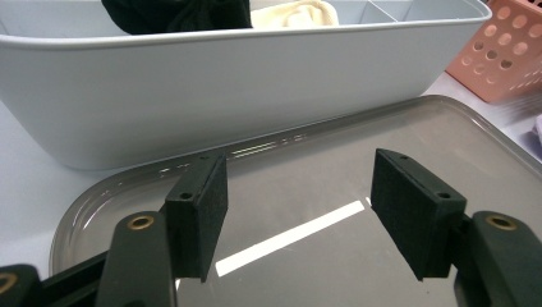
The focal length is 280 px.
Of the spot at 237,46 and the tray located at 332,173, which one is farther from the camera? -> tray located at 332,173
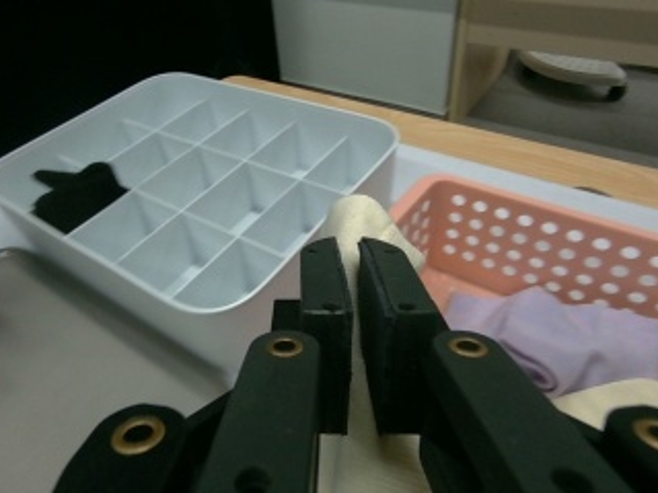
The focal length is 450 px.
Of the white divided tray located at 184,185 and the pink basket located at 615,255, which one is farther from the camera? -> white divided tray
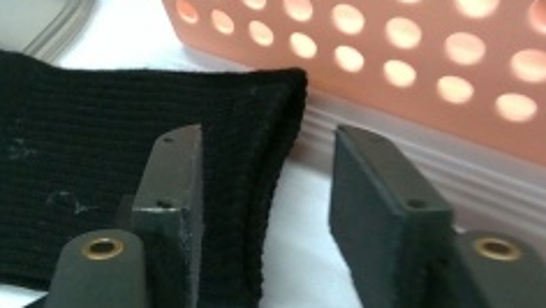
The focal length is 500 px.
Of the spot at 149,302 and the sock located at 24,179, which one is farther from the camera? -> sock located at 24,179
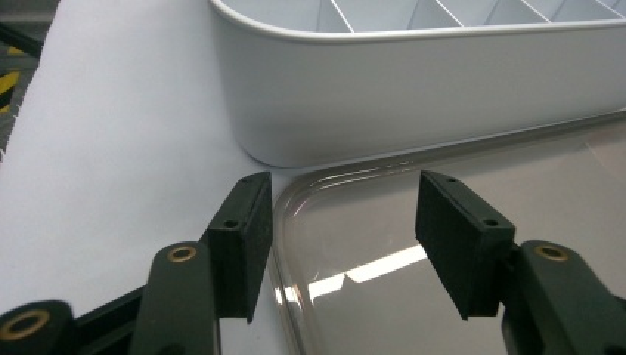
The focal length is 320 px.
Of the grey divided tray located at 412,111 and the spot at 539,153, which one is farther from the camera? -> spot at 539,153
